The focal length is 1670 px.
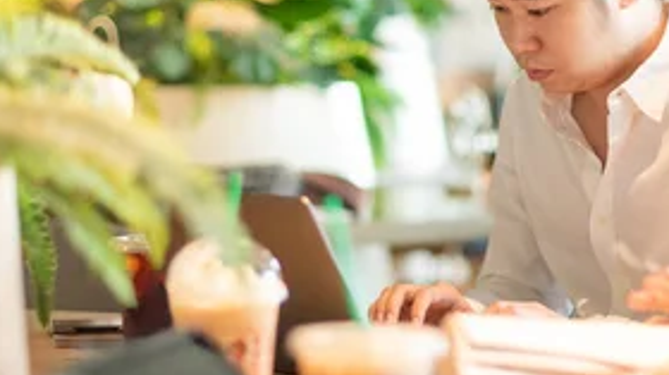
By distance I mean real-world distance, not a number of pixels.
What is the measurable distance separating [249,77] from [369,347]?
7.35 feet

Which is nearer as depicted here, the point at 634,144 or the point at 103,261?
the point at 103,261

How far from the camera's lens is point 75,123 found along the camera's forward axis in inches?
45.2

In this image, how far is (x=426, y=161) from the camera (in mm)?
6411

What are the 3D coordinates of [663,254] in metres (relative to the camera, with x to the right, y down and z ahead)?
(0.57, 0.12, 2.88)

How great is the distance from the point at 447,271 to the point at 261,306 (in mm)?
5040

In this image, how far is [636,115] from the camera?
2.95 metres

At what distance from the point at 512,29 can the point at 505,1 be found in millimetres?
63

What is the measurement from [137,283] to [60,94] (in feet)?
2.92

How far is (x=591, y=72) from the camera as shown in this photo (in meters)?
2.91

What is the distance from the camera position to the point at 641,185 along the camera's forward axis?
292 centimetres

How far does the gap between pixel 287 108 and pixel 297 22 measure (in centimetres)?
18

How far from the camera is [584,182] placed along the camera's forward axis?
307 cm

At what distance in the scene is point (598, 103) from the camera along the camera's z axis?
306cm

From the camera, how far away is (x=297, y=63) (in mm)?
3387

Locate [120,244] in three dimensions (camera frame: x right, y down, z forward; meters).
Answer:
(-0.28, 0.08, 2.21)

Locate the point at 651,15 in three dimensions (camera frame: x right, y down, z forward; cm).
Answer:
(57, -31, 296)

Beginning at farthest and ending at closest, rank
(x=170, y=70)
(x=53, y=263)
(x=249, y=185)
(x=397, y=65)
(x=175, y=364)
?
(x=397, y=65) > (x=170, y=70) > (x=249, y=185) > (x=53, y=263) > (x=175, y=364)

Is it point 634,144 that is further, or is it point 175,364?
point 634,144

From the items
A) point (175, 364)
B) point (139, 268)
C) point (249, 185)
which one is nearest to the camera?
point (175, 364)

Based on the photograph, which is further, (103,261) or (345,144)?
(345,144)

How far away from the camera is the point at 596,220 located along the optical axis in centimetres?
299

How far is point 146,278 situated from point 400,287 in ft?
1.26
